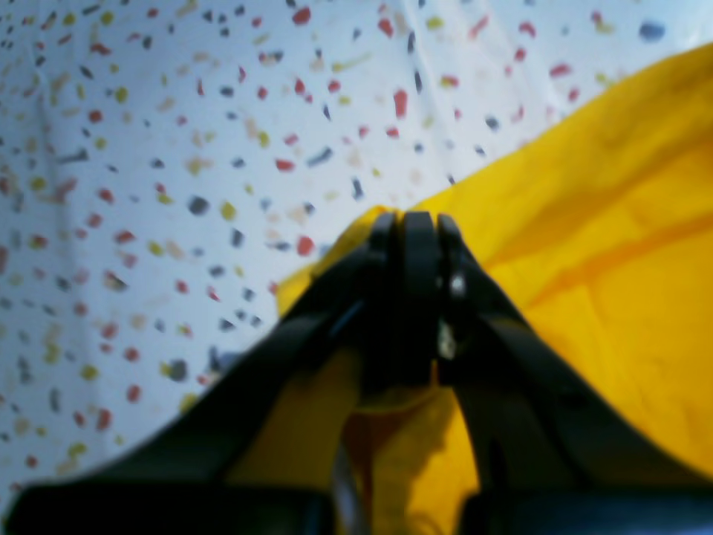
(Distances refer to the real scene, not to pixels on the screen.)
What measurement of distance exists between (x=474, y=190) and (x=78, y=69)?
32.1 cm

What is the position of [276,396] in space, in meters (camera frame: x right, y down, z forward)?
(-0.012, 0.019, 0.063)

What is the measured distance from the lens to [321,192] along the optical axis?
0.880ft

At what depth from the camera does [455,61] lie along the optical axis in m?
0.256

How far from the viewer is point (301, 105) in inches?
11.13

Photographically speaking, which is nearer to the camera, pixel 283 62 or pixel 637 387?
pixel 637 387

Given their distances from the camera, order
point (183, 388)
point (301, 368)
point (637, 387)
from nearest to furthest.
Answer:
1. point (301, 368)
2. point (637, 387)
3. point (183, 388)

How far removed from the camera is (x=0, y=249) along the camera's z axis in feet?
1.087

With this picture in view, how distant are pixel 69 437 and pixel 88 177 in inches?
7.07

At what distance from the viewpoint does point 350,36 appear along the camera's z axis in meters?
0.281

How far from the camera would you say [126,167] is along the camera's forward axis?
31.3 cm

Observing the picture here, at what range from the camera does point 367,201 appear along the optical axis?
0.847 ft

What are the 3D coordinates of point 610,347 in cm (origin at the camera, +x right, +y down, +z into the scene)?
(13.4, 4.2, 19.5)

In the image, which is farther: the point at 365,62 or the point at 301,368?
the point at 365,62

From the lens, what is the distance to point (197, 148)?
0.984 feet

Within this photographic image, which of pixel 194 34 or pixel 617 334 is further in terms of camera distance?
pixel 194 34

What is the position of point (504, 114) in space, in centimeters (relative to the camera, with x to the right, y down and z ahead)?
(9.2, -9.5, 24.1)

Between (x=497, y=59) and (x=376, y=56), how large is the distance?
0.261ft

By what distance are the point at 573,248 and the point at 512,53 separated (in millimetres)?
133

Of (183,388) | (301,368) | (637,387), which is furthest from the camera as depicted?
(183,388)

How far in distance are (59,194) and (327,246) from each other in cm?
21.0

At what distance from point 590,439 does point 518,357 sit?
18 millimetres

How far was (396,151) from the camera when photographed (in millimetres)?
258
